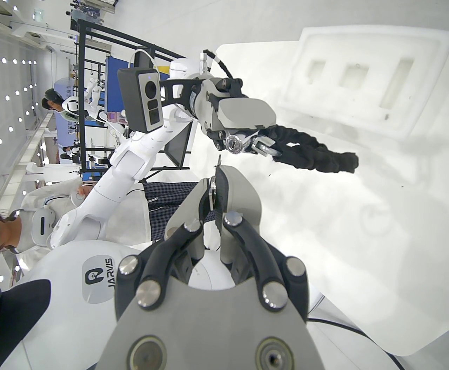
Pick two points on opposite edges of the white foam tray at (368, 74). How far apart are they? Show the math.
True size ~ 19.3 cm
Edge pixels: (354, 121), (380, 26)
Size in the image = sqrt((380 - 354)**2 + (121 - 26)**2) = 98 px
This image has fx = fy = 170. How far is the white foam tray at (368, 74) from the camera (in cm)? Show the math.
Distance = focal length * true size / size in the image = 170 * 19.3 / 98 = 33.5 cm
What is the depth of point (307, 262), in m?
0.476
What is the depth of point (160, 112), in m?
0.209
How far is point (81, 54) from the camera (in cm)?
68.8
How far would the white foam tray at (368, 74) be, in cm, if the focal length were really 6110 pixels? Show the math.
Distance = focal length * true size / size in the image = 6110 * 19.3 / 98 = 1203.3 cm
